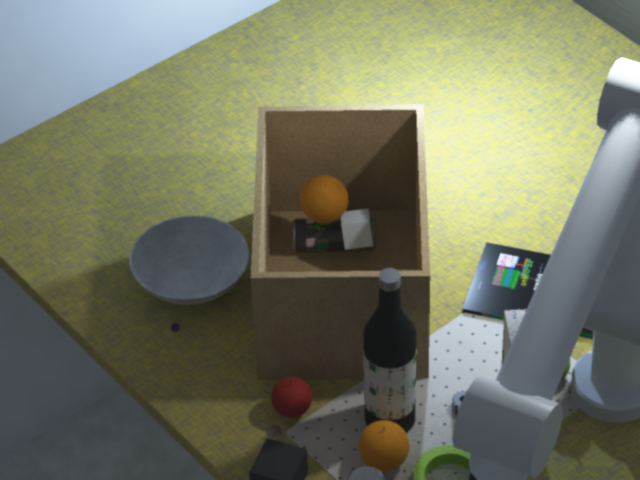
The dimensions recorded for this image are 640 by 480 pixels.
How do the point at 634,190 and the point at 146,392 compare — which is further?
the point at 146,392

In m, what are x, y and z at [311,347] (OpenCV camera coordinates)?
(-0.013, 0.161, 3.266)

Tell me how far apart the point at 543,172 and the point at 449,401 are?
0.54 m

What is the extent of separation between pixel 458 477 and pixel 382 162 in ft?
1.91

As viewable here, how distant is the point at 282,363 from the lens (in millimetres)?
3291

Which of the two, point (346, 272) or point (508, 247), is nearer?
point (346, 272)

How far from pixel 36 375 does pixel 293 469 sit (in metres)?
1.12

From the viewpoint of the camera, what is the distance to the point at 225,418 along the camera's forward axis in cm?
326.6

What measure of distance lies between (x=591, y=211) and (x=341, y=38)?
1.19 metres

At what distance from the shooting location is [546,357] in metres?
2.73

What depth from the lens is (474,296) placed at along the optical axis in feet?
11.23

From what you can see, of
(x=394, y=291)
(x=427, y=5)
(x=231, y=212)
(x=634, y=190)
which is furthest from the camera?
(x=427, y=5)

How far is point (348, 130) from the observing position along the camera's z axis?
3.46 m

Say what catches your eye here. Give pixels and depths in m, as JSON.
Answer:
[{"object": "block", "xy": [356, 229], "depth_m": 3.417}, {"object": "bowl", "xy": [189, 259], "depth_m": 3.505}]

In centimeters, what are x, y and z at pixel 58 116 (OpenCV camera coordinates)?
(-45.2, -21.3, 377.2)

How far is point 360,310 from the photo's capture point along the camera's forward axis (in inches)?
126.38

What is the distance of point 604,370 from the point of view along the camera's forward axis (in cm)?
320.5

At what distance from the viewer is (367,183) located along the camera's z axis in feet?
11.60
